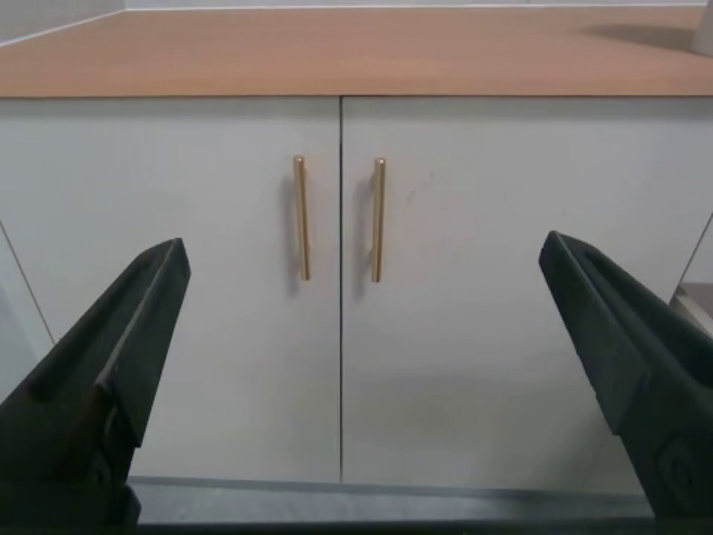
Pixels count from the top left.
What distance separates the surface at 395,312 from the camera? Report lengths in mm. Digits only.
616

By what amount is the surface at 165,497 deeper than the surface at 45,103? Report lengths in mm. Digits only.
434

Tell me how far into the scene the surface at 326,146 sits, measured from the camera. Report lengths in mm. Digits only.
491

